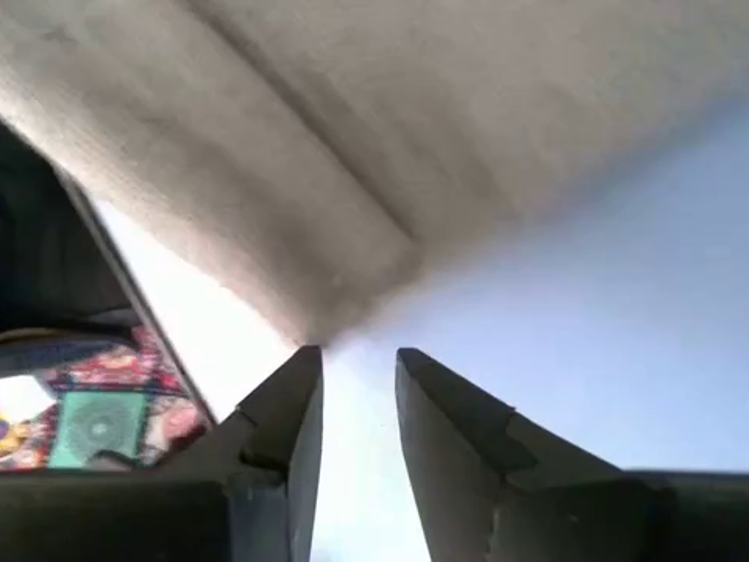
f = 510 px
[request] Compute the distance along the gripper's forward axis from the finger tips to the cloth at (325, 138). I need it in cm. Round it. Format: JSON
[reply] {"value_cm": 4}
